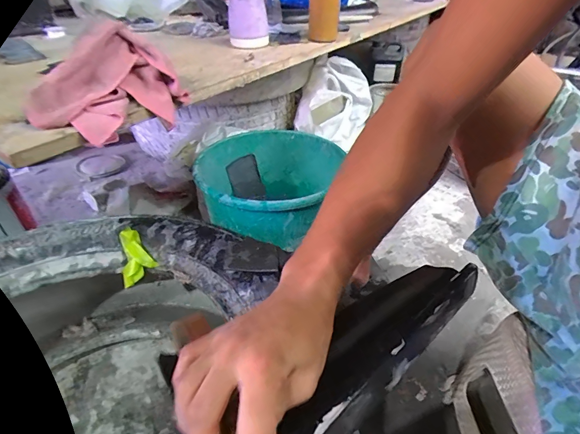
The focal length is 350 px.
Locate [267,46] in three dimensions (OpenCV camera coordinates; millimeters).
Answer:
(-50, -374, 759)

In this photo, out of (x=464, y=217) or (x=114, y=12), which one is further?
(x=114, y=12)

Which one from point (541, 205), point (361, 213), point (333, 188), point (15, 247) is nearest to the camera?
point (361, 213)

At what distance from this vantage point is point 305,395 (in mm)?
259

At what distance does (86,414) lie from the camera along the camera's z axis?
521 mm

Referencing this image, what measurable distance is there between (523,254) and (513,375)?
0.137 m

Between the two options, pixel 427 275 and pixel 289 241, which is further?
pixel 289 241

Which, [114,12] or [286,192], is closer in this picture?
[286,192]

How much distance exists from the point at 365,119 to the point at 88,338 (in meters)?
0.994

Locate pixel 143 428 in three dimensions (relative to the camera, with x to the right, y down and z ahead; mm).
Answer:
(-211, 307, 502)

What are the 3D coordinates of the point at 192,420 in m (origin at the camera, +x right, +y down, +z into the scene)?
(-0.063, 0.131, 0.224)

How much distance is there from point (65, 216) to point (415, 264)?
943 mm

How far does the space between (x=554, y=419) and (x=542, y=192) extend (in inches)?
8.97

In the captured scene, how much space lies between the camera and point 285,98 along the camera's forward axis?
43.83 inches

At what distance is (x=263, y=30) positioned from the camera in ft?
2.412

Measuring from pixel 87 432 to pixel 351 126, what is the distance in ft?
3.400

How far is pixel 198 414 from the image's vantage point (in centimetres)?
22.4

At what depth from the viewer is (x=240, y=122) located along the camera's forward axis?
1071 millimetres

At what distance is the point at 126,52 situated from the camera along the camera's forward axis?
0.490m

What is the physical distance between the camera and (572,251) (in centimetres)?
32.7

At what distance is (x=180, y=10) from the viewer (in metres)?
1.052

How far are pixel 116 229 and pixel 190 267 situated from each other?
13.7 centimetres

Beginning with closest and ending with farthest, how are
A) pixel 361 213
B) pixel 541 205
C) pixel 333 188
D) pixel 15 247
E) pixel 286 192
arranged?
pixel 361 213
pixel 333 188
pixel 541 205
pixel 15 247
pixel 286 192
